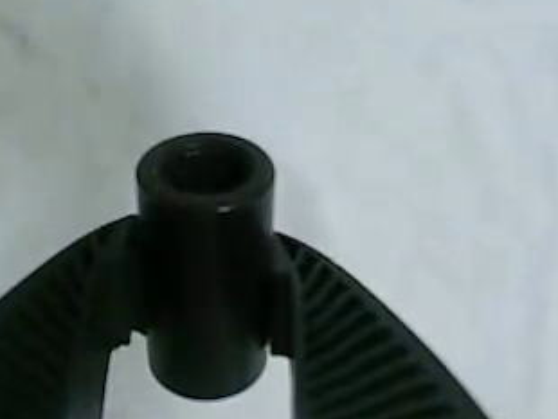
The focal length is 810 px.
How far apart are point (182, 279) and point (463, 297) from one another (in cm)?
6.6

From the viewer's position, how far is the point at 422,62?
0.150m

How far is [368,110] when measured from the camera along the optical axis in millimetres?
152

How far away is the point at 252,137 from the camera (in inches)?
6.00

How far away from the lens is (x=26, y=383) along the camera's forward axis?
96 mm

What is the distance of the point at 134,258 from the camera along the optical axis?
124 millimetres

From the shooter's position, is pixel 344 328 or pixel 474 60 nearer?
pixel 344 328

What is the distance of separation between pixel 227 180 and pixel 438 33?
51 mm

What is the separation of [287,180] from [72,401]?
0.233 ft

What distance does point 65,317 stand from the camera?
10.8cm

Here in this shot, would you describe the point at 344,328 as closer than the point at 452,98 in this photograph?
Yes

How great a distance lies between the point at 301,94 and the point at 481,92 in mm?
33

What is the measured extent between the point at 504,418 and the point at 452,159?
56mm

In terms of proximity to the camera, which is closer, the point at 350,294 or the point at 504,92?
the point at 350,294

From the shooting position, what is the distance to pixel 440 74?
0.494 ft

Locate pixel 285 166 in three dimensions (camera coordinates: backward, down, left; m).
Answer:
(-0.154, -0.008, -0.001)

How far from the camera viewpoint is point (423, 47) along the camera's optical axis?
0.489 ft

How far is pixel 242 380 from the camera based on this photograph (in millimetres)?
135

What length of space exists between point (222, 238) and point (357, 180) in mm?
46

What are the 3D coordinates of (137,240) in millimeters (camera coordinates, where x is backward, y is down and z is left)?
(-124, 5, 22)

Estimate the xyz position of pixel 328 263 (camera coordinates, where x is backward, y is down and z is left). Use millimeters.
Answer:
(-124, 8, -7)
